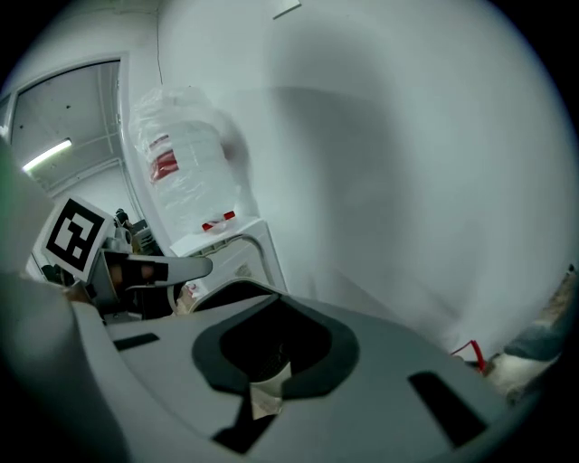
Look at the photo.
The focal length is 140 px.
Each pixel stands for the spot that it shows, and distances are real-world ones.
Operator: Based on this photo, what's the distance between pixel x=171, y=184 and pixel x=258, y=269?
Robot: 36 cm
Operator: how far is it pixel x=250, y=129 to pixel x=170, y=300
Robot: 42 cm
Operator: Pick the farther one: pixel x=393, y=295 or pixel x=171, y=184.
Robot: Pixel x=393, y=295
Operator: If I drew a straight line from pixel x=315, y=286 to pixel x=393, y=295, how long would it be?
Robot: 27 cm
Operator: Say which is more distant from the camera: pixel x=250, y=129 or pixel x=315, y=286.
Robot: Pixel x=315, y=286
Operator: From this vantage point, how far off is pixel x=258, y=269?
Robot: 45 cm
